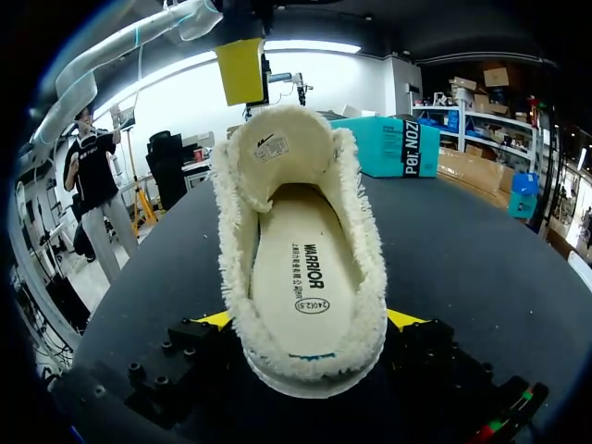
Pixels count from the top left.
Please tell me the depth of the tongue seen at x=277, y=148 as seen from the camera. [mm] Seen from the camera, the tongue seen at x=277, y=148 lies at a depth of 118 mm.
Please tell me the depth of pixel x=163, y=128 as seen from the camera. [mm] Seen from the camera, pixel x=163, y=128 lies at a depth of 2324 mm.
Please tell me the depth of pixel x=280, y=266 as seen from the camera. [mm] Seen from the camera, pixel x=280, y=266 lies at a depth of 106 mm.
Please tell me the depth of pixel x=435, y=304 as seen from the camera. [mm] Seen from the camera, pixel x=435, y=304 lies at a depth of 114 mm.
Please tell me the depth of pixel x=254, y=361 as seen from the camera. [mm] Seen from the camera, pixel x=254, y=361 lies at a depth of 60 mm.
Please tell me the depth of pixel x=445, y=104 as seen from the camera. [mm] Seen from the camera, pixel x=445, y=104 lies at a depth of 1911 mm.
